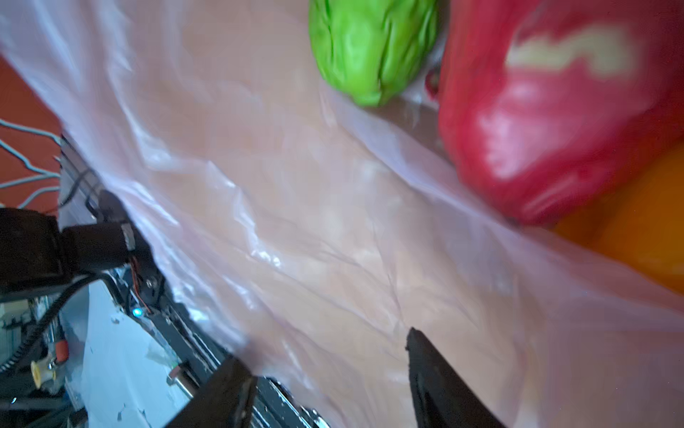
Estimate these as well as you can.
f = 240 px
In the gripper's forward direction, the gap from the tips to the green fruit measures 7.2 centimeters.
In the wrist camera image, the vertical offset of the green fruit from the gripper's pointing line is 10.3 centimeters up.
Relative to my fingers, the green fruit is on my right.
